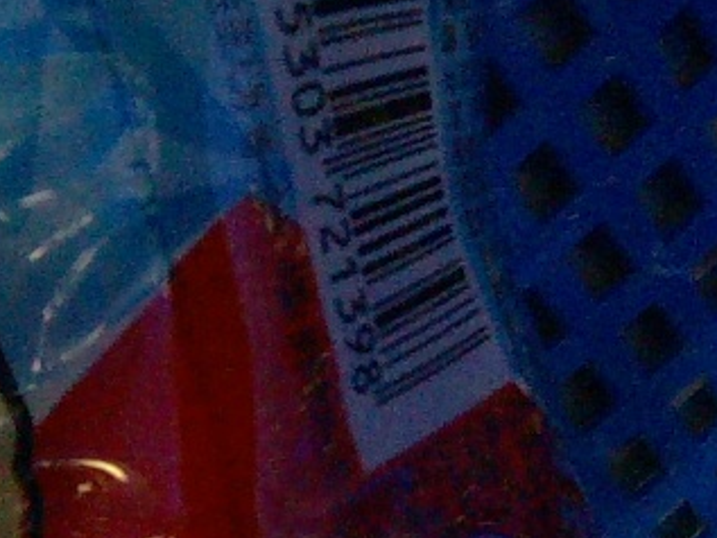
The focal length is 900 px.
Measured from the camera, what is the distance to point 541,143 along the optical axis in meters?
0.126

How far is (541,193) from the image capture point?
0.418 ft

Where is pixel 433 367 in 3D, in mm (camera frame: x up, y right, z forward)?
(-7, 5, 64)

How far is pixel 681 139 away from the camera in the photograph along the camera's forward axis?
0.134m

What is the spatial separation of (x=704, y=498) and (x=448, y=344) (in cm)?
9.9

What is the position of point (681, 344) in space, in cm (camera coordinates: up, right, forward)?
(-1.2, 4.7, 14.0)

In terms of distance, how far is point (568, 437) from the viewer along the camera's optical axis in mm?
135

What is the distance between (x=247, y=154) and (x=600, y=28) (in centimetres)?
8.3

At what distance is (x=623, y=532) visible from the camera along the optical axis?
5.59 inches

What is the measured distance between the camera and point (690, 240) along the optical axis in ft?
0.451

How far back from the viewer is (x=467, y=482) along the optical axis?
0.064 m

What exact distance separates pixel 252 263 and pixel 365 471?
16mm

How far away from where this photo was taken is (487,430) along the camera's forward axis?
0.066 m

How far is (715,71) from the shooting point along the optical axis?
0.134m

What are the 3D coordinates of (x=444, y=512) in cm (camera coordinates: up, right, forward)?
(-1.7, 0.6, 6.3)
